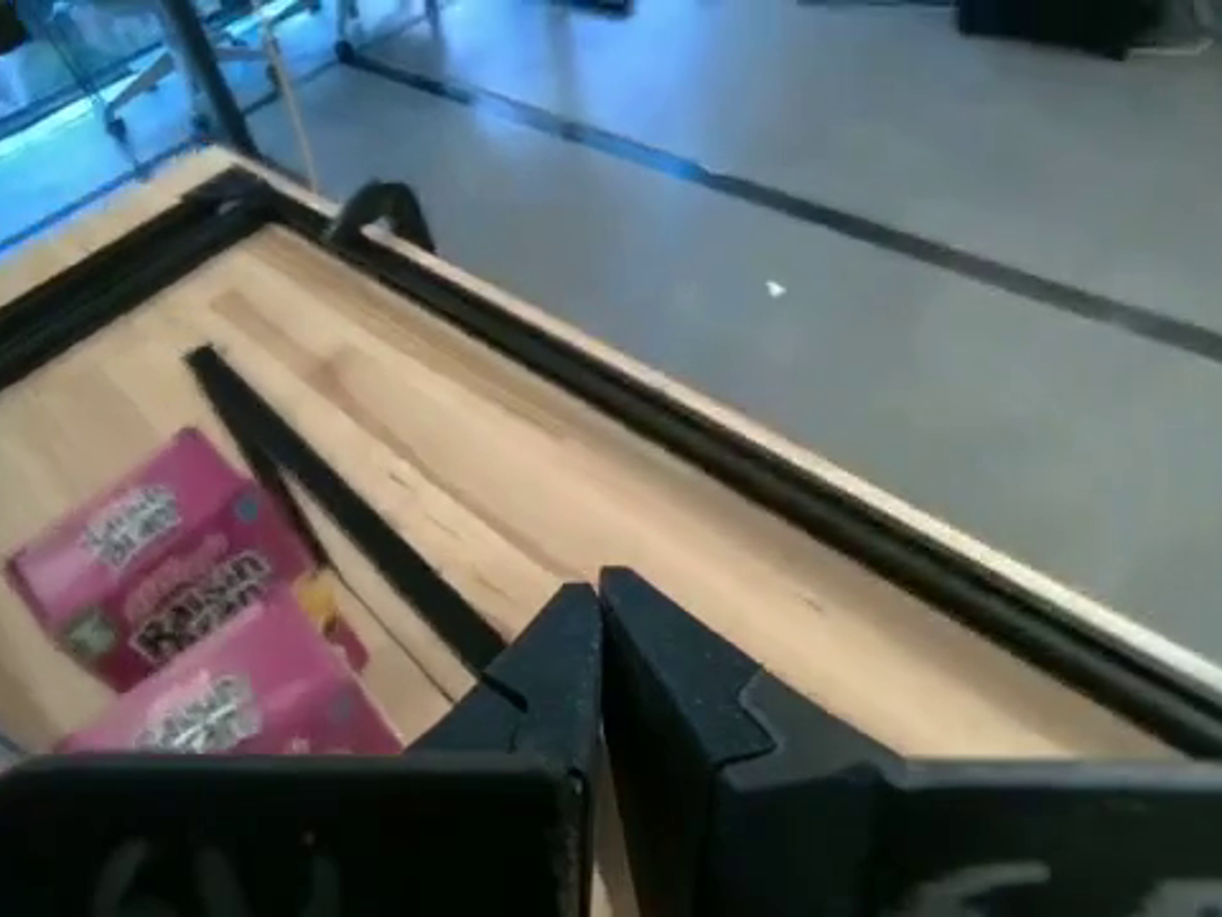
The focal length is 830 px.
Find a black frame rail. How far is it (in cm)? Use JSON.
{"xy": [1205, 722], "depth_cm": 30.4}
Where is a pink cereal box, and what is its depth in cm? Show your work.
Position in the image: (171, 551)
Opposite edges: (99, 674), (294, 531)
Size in the image = √((294 − 99)² + (674 − 531)²) = 242 px
Physical size ≈ 7.2 cm
Distance from the camera = focal length × physical size / size in the image = 830 × 7.2 / 242 = 24.7 cm
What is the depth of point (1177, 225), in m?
1.798
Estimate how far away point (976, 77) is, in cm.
233.9
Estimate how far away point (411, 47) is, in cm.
326.1
